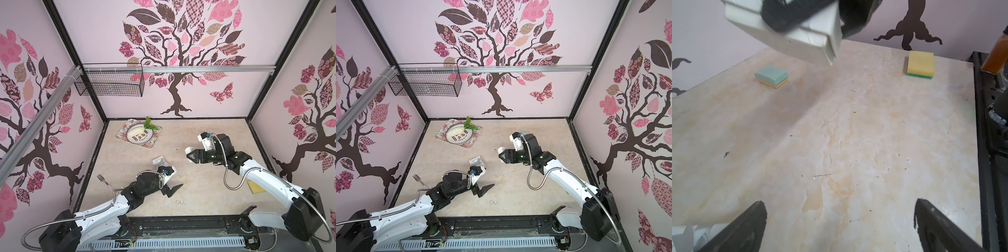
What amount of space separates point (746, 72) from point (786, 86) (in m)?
0.170

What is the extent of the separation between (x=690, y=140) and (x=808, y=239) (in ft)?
1.018

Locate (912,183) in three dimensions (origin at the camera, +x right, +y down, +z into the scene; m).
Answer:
(0.116, 0.085, 0.253)

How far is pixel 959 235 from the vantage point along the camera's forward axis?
0.221 feet

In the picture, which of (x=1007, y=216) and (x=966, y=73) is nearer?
(x=1007, y=216)

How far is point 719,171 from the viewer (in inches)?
10.81

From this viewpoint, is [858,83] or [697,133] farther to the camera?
[858,83]

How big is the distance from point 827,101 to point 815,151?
139mm

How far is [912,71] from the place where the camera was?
0.444m

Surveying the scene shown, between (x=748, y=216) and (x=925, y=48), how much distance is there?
72.6cm

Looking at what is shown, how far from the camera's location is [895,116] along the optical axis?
0.349m

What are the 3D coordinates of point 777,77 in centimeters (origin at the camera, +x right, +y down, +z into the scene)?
(-16.9, -12.5, 42.3)

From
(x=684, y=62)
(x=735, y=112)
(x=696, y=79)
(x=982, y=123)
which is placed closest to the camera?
(x=982, y=123)

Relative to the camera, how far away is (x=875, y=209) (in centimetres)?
23.1

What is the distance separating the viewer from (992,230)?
20.7cm

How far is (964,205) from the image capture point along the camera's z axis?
231mm

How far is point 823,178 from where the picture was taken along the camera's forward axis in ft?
0.858

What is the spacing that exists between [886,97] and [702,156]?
0.408 metres

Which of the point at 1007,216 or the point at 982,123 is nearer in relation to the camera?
the point at 1007,216

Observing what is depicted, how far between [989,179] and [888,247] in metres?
0.193

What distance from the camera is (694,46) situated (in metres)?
0.459

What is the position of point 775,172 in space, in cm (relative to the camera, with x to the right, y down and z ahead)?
(-11.1, 7.5, 27.0)

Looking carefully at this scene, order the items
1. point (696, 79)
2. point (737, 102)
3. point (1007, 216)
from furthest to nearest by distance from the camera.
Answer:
point (696, 79) > point (737, 102) > point (1007, 216)
